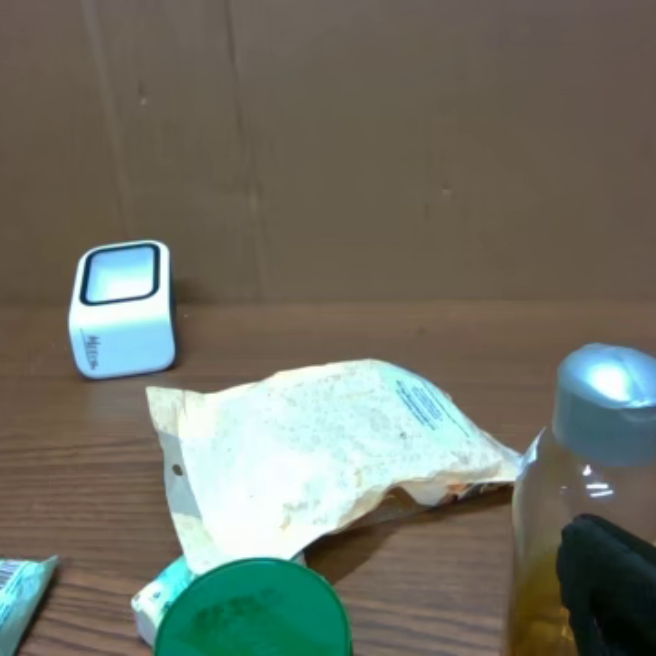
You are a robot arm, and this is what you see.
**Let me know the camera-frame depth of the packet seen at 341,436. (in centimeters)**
About 34.9 centimeters.

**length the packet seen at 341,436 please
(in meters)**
About 0.193 meters.

